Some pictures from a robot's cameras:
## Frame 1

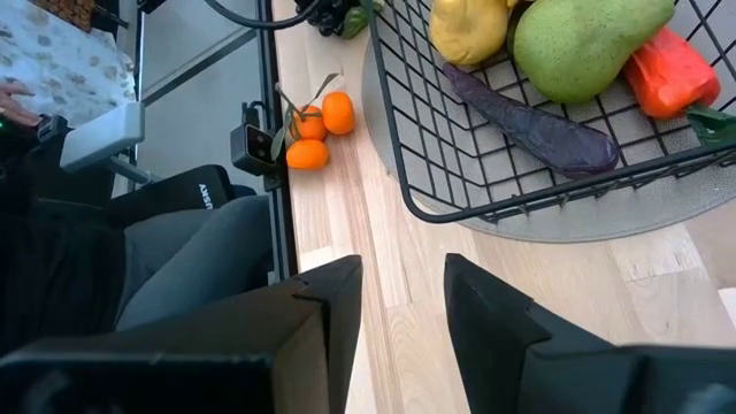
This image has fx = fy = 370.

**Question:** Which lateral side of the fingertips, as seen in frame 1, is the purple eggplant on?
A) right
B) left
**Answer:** A)

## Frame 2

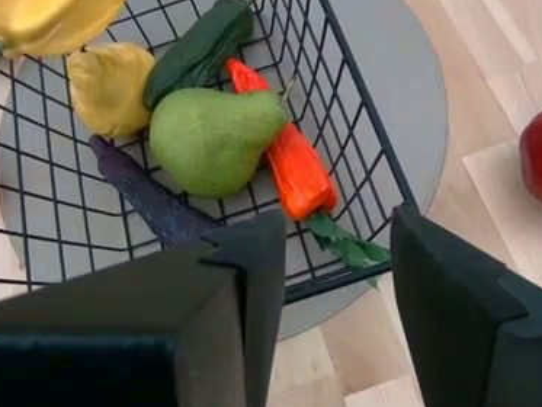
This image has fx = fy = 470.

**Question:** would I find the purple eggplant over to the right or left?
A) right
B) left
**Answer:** B)

